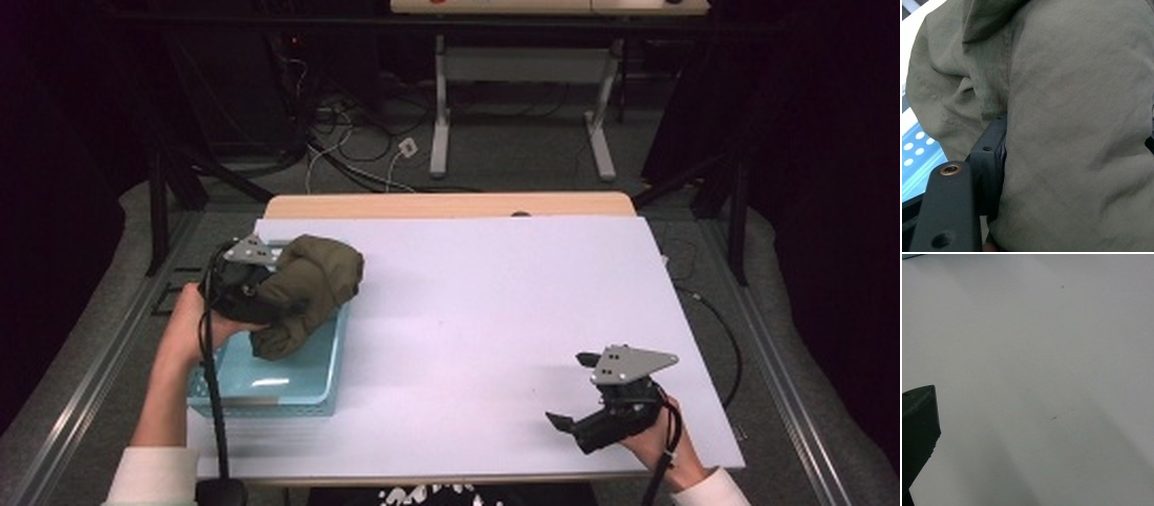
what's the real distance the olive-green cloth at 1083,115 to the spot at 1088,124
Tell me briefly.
Best guess: 0.3 cm.
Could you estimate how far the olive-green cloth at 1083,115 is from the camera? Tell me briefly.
Somewhere near 6.8 cm.
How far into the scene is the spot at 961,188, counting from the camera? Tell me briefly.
Roughly 6.7 cm.
